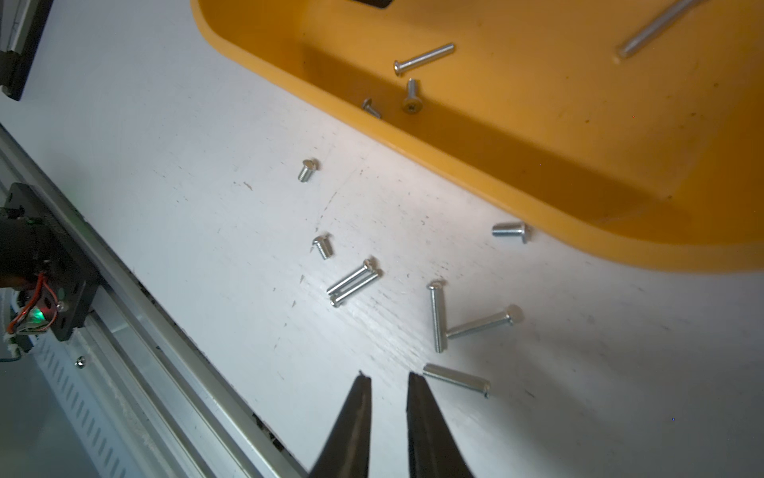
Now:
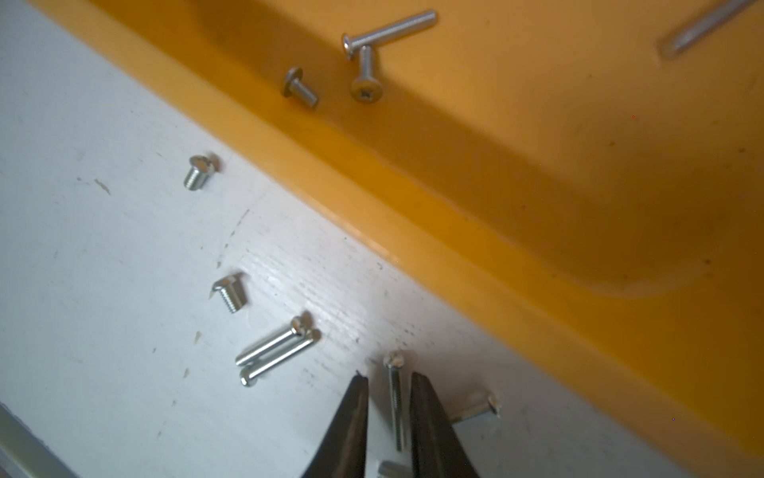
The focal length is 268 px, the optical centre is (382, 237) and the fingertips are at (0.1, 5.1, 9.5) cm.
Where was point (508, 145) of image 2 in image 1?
[510, 131]
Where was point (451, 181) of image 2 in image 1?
[470, 159]
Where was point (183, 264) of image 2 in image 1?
[294, 230]
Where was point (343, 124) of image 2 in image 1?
[397, 130]
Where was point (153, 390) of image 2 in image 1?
[273, 316]
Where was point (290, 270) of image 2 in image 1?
[362, 230]
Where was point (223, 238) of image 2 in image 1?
[319, 212]
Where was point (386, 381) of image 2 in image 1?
[428, 300]
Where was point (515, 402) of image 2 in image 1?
[526, 316]
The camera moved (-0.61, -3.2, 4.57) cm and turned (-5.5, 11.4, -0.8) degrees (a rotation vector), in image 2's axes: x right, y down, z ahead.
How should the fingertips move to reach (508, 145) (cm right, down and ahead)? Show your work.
Match in image 1: (510, 131)
Lens distortion: small
Corrected for the turn = (510, 131) rotated by (5.5, -11.4, 0.8) degrees = (455, 110)
Shift in x = 455 − 508 = -53 px
Pixels from centre = 455 − 382 = 73 px
Depth = (focal length × move right − pixels from centre × move ahead) / shift = (268 × (-0.61) − 73 × 4.57) / (-53) = (-163.48 − 333.61) / (-53) = -497.09 / (-53) = 9.4 cm
Right of the camera ≈ 4.4 cm
Down from the camera ≈ -3.0 cm
Offset = (right, down, depth) − fingertips = (4.4, -3.0, 9.4) − (0.1, 5.1, 9.5) = (4.3, -8.1, -0.1) cm
If I closed now, would that point be between the fingertips? no
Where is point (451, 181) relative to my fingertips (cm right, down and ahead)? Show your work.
Match in image 1: (470, 159)
Lens distortion: small, but non-square pixels can throw off triangulation
Estimated depth ≈ 9.5 cm
Right of the camera = (x − centre x) × depth / focal length = (451 − 382) × 9.5 / 268 = 2.4 cm
Down from the camera = (y − centre y) × depth / focal length = (181 − 237) × 9.5 / 268 = -2.0 cm
Offset = (right, down, depth) − fingertips = (2.4, -2.0, 9.5) − (0.1, 5.1, 9.5) = (2.3, -7.1, 0.0) cm
If I closed now, would that point be between the fingertips? no
